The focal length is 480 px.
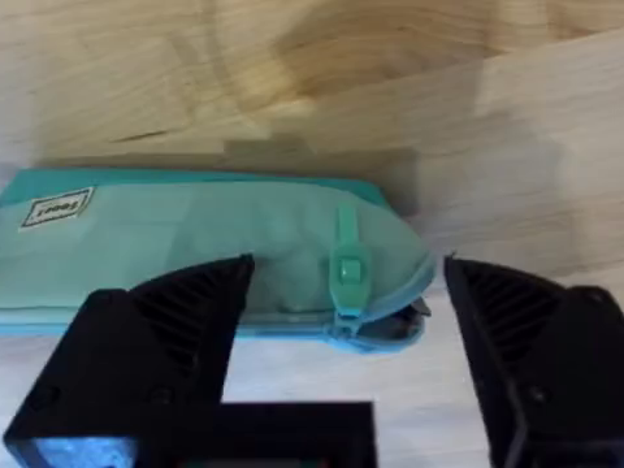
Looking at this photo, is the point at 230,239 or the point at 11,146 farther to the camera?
the point at 11,146

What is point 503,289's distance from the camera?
0.490 ft

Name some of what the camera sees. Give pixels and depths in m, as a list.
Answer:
- bag (182, 241): 0.229 m

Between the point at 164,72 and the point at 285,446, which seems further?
the point at 164,72

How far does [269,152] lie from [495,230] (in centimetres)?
13.8

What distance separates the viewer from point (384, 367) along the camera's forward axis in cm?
32.7

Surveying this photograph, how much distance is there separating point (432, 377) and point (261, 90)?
22.1 cm

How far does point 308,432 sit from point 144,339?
55mm

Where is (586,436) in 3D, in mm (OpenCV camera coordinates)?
(58, 43, 97)

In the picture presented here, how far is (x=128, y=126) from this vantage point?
0.265 meters

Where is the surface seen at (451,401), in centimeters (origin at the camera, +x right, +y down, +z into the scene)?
(10.0, 12.0, 33.7)

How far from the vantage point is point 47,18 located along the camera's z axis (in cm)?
24.3

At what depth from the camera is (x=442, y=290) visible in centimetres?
29.4

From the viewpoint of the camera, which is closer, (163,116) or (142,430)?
(142,430)

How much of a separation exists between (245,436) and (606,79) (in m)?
0.240

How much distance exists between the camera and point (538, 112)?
240 mm

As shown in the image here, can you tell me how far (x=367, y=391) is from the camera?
13.34 inches

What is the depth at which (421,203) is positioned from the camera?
0.269 metres
